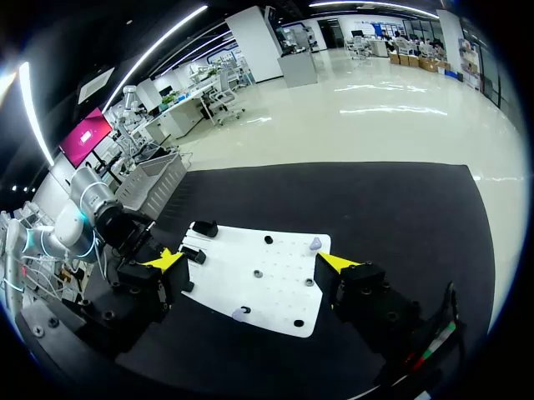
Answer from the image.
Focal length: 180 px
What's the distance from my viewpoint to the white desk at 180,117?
Roughly 3339 millimeters

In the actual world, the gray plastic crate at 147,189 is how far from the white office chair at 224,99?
Roughly 2746 millimeters

